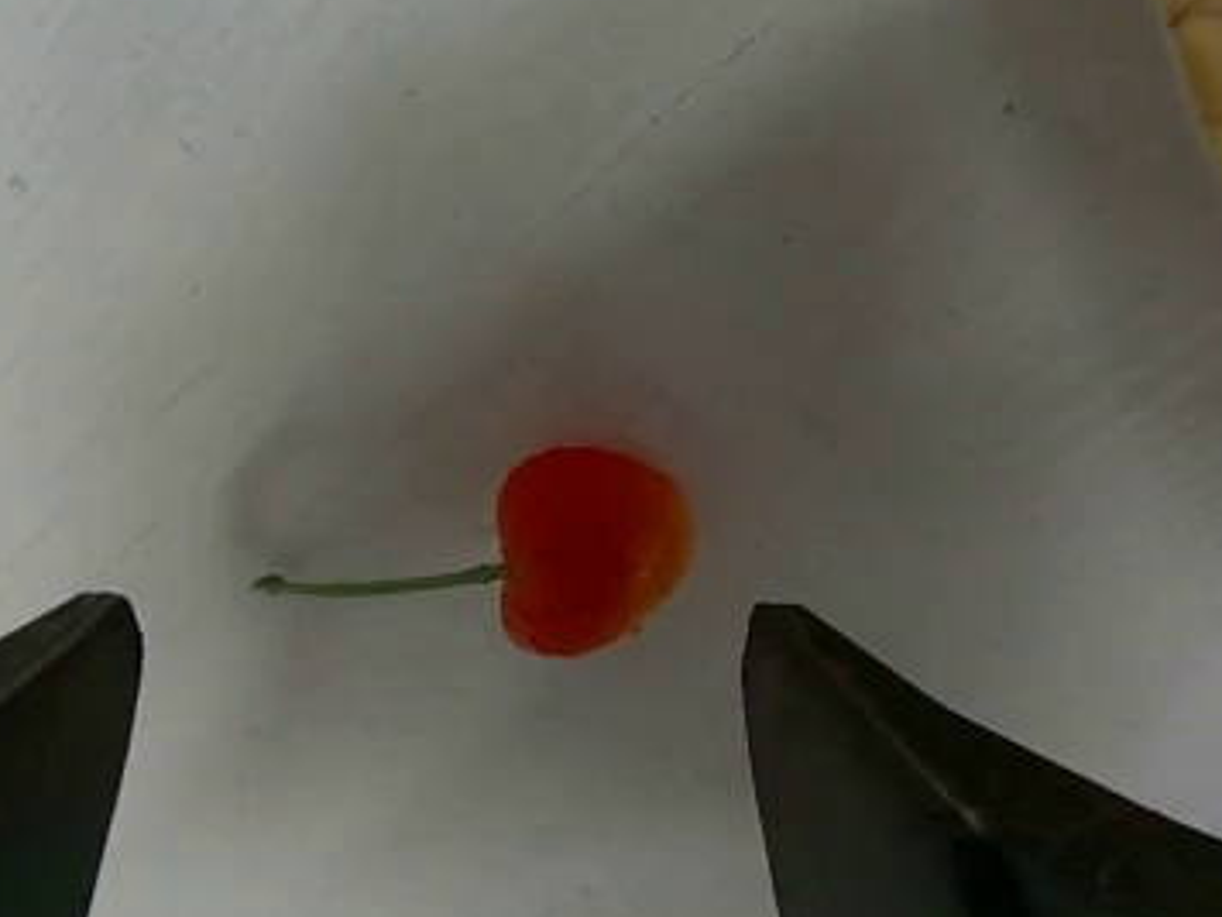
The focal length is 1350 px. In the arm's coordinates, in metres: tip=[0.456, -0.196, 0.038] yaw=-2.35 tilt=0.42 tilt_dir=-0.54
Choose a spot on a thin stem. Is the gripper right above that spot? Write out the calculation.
Thin stem: pixel (482, 571)
Going straight down, the gripper lands at: (460, 531)
Error right in the image ~ 0.004 m
Error up in the image ~ -0.005 m
Image right, in the arm's axes = (cos(yaw), sin(yaw)) = (cos(-2.35), sin(-2.35)) = (-0.703, -0.711)
Image up, in the arm's axes = (-sin(yaw), cos(yaw)) = (0.711, -0.703)
Move = error right * image right + error up * image up = 0.004 * (-0.703, -0.711) + (-0.005) * (0.711, -0.703) = (-0.006, 0.001) m
Target = tip + move = (0.456, -0.196) + (-0.006, 0.001) = (0.450, -0.195) m
Length of the move = sqrt((-0.006)**2 + 0.001**2) = 0.006 m
Lined up (within 0.02 m)? 0.006 < 0.02, so yes
